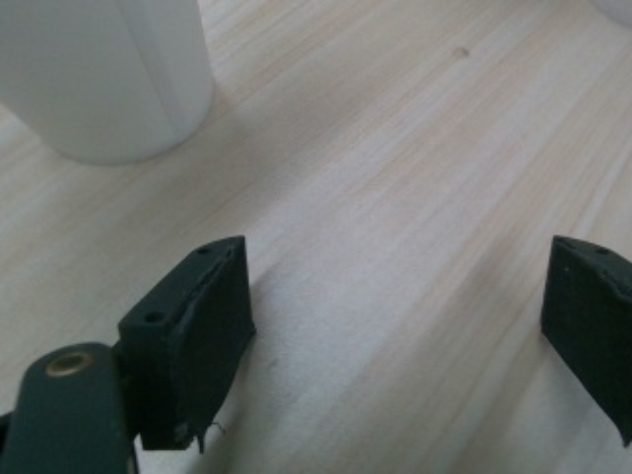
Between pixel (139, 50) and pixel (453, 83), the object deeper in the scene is pixel (453, 83).
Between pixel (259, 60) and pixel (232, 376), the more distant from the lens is pixel (259, 60).
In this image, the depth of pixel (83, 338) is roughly 10.9 centimetres.
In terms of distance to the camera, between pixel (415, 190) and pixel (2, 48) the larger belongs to pixel (415, 190).
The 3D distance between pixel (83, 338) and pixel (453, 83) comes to 13.4 centimetres.
